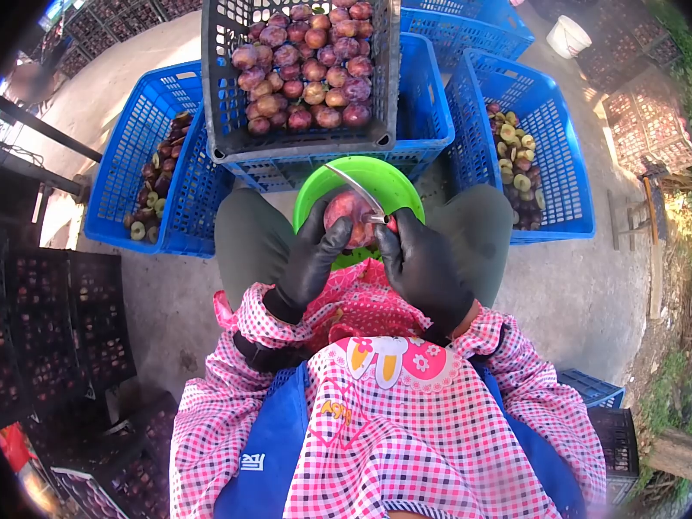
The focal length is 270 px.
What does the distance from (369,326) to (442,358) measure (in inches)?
4.47

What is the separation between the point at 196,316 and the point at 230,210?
533mm

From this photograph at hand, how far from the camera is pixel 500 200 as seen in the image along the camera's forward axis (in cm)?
38.9

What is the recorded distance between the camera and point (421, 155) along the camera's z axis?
562 millimetres

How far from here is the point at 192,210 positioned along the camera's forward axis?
597 millimetres

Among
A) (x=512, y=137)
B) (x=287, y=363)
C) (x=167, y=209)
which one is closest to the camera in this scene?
(x=287, y=363)

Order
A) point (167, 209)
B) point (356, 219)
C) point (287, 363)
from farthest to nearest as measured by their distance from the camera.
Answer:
1. point (167, 209)
2. point (287, 363)
3. point (356, 219)

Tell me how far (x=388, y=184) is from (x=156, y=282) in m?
0.841

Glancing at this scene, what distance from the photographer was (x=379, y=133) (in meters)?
0.447

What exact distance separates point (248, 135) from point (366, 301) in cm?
46.2

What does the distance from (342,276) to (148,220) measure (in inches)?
27.72

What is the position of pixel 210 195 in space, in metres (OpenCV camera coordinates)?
(-0.390, -0.185, 0.678)

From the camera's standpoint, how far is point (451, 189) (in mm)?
747

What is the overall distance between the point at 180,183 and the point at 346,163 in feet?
1.290

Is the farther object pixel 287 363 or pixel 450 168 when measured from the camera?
pixel 450 168

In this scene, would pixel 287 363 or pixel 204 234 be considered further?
pixel 204 234

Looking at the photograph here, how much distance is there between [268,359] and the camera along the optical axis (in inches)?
12.36

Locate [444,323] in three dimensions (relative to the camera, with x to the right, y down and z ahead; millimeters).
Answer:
(113, 74, 286)

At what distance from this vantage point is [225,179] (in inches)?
29.25

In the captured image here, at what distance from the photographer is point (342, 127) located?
0.590m

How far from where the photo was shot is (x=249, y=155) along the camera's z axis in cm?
44.6

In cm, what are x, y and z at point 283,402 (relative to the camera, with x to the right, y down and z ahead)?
(-6.3, 13.8, 22.8)

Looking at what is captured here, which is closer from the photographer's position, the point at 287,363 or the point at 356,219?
the point at 356,219
